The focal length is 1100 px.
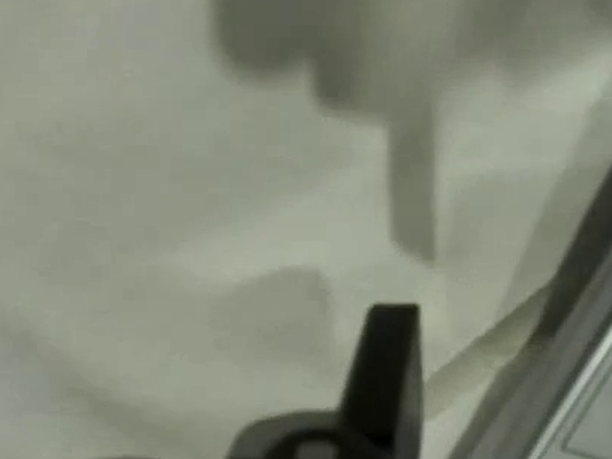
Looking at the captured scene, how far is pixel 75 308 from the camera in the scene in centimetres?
20.5

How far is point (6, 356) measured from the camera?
212 mm

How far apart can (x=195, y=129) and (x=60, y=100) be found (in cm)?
2.3

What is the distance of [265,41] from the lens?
0.181 metres

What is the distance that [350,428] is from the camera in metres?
0.125

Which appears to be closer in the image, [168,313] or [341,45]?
[341,45]

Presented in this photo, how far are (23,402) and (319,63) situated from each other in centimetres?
8.6

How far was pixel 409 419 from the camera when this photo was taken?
13.6cm

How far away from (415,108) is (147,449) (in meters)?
0.083

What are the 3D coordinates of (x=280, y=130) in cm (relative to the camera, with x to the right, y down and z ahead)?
(-0.4, -1.6, 18.5)

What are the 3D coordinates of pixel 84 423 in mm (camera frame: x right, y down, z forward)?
(-40, 36, 212)

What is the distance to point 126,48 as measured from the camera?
0.619 feet

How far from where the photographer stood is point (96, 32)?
0.189m

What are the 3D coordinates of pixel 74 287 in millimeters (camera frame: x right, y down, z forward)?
(-40, 10, 204)

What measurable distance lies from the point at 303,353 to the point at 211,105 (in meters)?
0.046

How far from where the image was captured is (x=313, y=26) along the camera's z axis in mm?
179

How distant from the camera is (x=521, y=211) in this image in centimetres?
17.8

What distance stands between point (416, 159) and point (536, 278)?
0.094 feet

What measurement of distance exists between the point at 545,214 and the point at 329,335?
4.4cm
